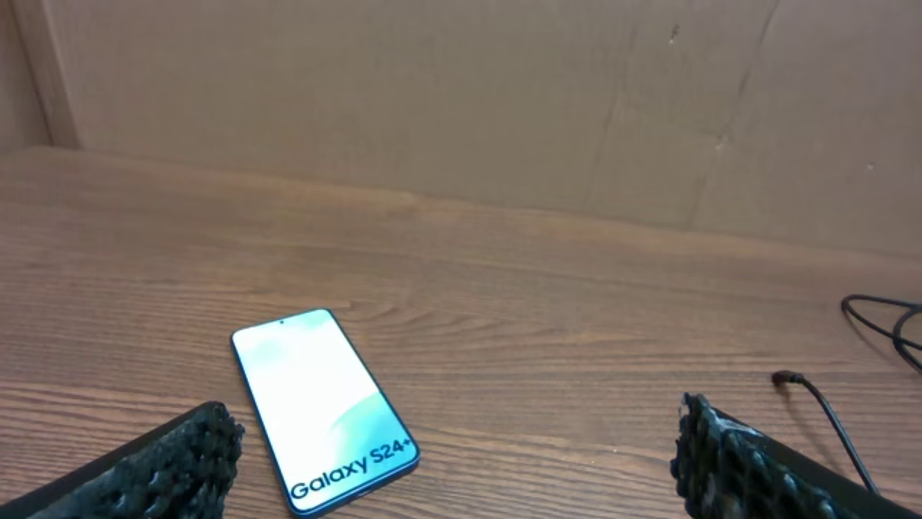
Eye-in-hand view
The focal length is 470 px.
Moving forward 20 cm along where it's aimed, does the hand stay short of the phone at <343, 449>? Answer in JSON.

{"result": false}

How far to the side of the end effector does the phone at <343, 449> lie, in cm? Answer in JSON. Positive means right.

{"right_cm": -6.7}

